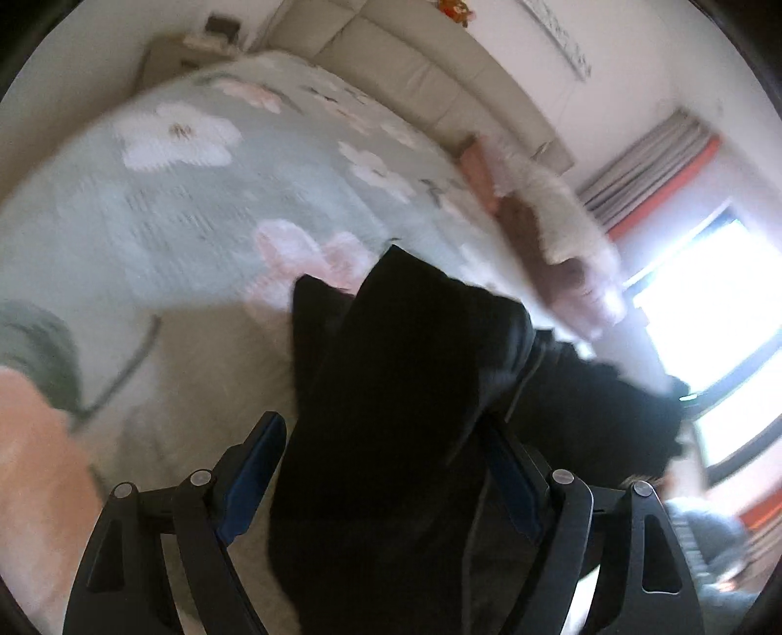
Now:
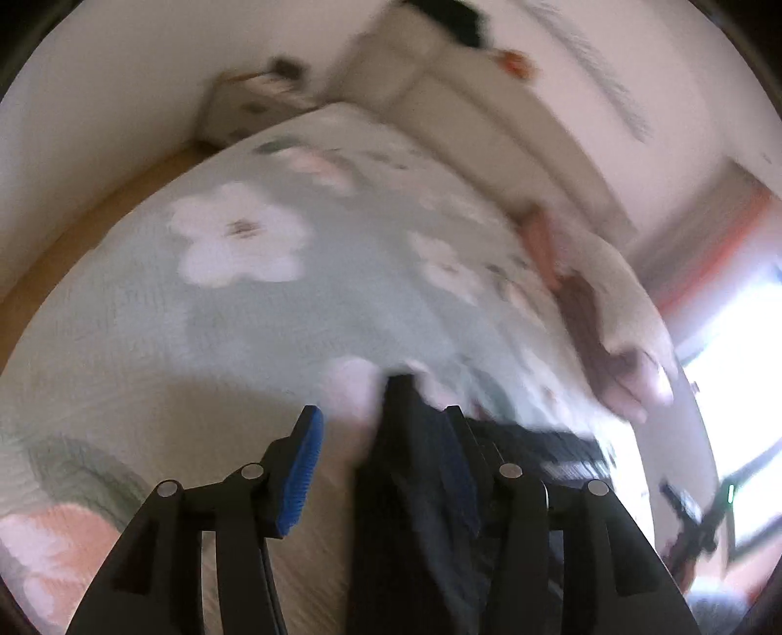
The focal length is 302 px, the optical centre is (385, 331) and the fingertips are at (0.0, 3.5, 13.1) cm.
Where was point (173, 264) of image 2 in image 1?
[114, 156]
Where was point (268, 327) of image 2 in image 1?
[200, 196]
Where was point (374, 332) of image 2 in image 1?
[303, 206]
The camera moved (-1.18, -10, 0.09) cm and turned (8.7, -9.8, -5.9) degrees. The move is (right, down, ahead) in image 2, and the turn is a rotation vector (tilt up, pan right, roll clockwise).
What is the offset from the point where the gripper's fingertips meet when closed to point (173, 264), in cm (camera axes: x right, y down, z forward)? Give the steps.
In image 1: (114, 156)
Lens distortion: too large to triangulate
Depth by eye: about 22.6 cm
Right of the camera: about -19.9 cm
Down from the camera: about -6.4 cm
Offset = (right, down, depth) - fingertips = (-19.9, -6.4, 22.6) - (0.0, 3.5, 13.1) = (-19.9, -9.9, 9.5) cm
Would the fingertips close on that exact spot? no
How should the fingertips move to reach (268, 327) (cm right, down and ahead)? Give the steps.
In image 1: (200, 196)
Lens distortion: too large to triangulate
Depth by eye: about 25.9 cm
Right of the camera: about -10.6 cm
Down from the camera: about -0.4 cm
Offset = (right, down, depth) - fingertips = (-10.6, -0.4, 25.9) - (0.0, 3.5, 13.1) = (-10.6, -3.9, 12.8) cm
Would the fingertips close on that exact spot? no
